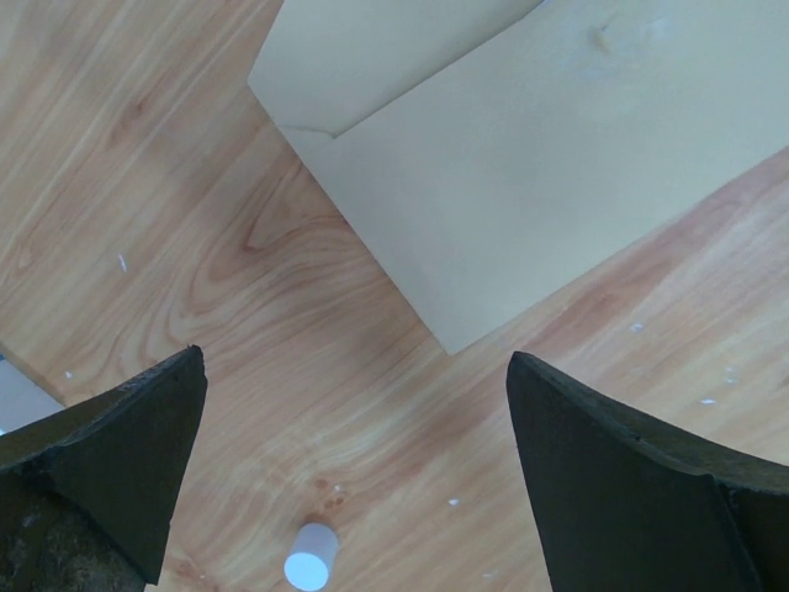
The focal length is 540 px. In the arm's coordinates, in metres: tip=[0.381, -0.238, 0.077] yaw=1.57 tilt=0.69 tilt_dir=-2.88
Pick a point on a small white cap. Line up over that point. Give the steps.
Small white cap: pixel (310, 561)
Spot straight below the gripper: (390, 309)
Gap right in the image ≈ -0.029 m
Gap up in the image ≈ -0.108 m
Image right, in the arm's axes = (cos(yaw), sin(yaw)) = (cos(1.57), sin(1.57)) = (0.001, 1.000)
Image up, in the arm's axes = (-sin(yaw), cos(yaw)) = (-1.000, 0.001)
Move = gap right × image right + gap up × image up = -0.029 × (0.001, 1.000) + (-0.108) × (-1.000, 0.001) = (0.108, -0.029) m
Target = tip + move = (0.381, -0.238) + (0.108, -0.029) = (0.489, -0.267) m
Length of the move = √(0.108² + (-0.029)²) = 0.112 m
Lined up before the move (within 0.02 m)? 0.112 ≥ 0.02, so no
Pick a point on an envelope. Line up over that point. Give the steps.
Envelope: pixel (509, 130)
Spot straight below the gripper: (390, 309)
Gap right in the image ≈ 0.041 m
Gap up in the image ≈ 0.068 m
Image right, in the arm's axes = (cos(yaw), sin(yaw)) = (cos(1.57), sin(1.57)) = (0.001, 1.000)
Image up, in the arm's axes = (-sin(yaw), cos(yaw)) = (-1.000, 0.001)
Move = gap right × image right + gap up × image up = 0.041 × (0.001, 1.000) + 0.068 × (-1.000, 0.001) = (-0.068, 0.041) m
Target = tip + move = (0.381, -0.238) + (-0.068, 0.041) = (0.313, -0.197) m
Length of the move = √((-0.068)² + 0.041²) = 0.079 m
Lined up before the move (within 0.02 m)? 0.079 ≥ 0.02, so no
